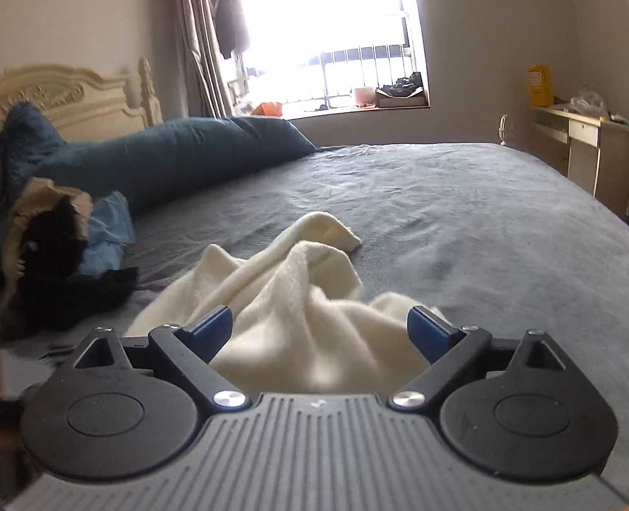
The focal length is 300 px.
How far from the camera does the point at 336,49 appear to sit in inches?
77.92

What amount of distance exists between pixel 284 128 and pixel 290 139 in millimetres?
55

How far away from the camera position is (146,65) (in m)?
1.588

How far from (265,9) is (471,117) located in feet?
6.180

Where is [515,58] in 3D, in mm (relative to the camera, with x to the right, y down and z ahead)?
(1264, -1229, 1284)

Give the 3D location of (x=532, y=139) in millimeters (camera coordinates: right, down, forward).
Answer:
(1340, -706, 1410)

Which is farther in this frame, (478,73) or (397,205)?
(478,73)

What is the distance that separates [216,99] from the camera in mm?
2075

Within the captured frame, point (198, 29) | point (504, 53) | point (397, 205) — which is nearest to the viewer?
point (397, 205)

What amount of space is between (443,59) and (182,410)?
2054mm

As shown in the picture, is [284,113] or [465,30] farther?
[284,113]

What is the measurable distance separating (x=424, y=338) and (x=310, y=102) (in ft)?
8.110

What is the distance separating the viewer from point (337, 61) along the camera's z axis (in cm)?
202.1

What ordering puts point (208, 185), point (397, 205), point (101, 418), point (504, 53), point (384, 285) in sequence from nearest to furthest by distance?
point (101, 418)
point (384, 285)
point (397, 205)
point (208, 185)
point (504, 53)

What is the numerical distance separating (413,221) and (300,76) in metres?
2.146

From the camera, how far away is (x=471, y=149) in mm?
1013

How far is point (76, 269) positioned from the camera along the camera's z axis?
444 mm

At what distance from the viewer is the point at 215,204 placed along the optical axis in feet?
2.740

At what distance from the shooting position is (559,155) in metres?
1.169

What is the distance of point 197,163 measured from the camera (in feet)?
2.970

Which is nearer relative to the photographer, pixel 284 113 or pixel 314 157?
pixel 314 157

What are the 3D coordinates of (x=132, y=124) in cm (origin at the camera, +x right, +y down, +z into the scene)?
(-112.2, -79.5, 149.4)

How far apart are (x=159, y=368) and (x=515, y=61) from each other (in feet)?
7.133
